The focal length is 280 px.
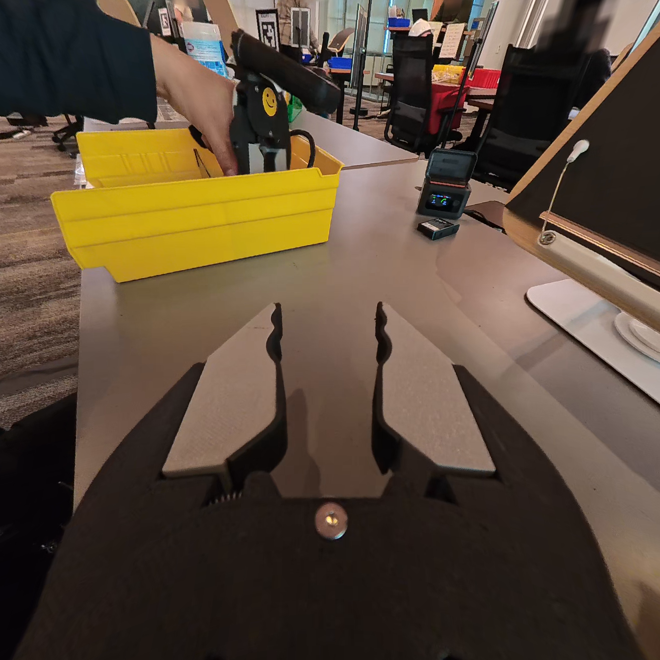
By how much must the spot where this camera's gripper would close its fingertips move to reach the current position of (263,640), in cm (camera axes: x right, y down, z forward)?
(-0.9, 5.6, -11.5)

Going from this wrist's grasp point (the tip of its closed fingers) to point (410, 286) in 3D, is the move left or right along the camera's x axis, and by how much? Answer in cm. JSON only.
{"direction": "right", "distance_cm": 9.9}

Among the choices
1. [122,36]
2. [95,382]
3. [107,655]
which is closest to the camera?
[107,655]

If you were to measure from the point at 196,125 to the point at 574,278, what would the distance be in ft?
1.379

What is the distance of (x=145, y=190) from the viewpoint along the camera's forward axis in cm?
25.6

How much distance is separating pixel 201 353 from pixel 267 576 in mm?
233

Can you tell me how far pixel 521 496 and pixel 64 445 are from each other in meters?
0.445

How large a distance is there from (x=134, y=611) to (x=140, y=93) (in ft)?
1.302

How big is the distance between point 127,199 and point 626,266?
1.387 ft

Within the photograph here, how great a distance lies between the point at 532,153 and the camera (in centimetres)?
168.0

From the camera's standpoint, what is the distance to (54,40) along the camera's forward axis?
23.7cm

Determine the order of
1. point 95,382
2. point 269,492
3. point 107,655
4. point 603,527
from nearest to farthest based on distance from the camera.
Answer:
1. point 107,655
2. point 269,492
3. point 603,527
4. point 95,382

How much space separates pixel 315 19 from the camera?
183.72 inches

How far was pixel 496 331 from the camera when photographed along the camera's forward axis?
0.293 m

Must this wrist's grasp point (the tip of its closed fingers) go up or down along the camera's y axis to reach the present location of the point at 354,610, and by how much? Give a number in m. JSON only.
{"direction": "down", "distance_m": 0.055}

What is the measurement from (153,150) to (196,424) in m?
0.481

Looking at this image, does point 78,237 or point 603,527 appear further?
point 78,237

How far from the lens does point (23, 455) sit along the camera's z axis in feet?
0.999

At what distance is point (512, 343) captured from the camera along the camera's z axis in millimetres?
282

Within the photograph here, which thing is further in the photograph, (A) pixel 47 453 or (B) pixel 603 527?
(A) pixel 47 453

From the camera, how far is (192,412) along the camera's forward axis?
0.075 metres

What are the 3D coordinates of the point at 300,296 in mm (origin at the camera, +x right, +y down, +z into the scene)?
(-34, -38, 315)

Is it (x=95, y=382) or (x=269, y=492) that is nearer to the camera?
(x=269, y=492)

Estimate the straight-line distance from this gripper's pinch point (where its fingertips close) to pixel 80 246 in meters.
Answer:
0.272

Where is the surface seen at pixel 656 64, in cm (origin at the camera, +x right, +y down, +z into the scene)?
(26.0, -21.2, 22.1)

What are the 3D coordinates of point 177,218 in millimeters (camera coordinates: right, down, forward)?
(-159, -116, 287)

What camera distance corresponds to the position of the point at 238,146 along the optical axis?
0.997ft
